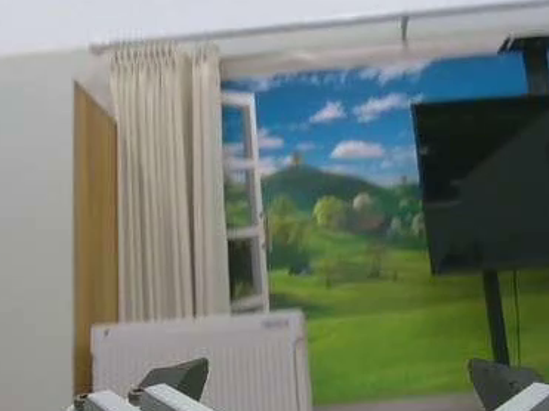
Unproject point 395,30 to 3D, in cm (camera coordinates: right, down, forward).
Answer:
(44.2, -63.6, 212.4)

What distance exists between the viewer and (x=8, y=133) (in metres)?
1.689

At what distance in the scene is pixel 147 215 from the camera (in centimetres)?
195.8

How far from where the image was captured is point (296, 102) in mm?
2148

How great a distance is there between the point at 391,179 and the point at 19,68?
1.447m

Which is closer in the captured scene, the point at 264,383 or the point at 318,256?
the point at 264,383

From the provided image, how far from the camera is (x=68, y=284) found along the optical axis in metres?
1.573

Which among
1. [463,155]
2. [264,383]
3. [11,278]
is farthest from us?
[463,155]

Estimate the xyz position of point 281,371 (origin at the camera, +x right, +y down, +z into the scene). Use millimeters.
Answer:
(19, 417, 1440)

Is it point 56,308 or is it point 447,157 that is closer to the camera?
point 56,308

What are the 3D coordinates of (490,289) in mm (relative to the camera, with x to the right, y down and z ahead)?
(683, 264, 1792)

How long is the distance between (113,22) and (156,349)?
1353 millimetres

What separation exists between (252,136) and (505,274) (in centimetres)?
100.9

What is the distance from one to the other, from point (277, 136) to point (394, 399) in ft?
3.290

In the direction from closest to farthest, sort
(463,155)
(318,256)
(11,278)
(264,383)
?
1. (264,383)
2. (11,278)
3. (463,155)
4. (318,256)

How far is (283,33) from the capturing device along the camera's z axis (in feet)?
7.086

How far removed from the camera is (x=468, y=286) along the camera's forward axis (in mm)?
1920

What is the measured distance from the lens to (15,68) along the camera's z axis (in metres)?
2.271

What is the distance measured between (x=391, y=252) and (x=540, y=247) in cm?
49.2

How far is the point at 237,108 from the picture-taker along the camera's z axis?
216.7cm

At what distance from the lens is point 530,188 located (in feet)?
5.688

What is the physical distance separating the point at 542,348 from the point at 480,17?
1.193m

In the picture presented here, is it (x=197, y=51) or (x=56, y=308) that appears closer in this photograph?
(x=56, y=308)
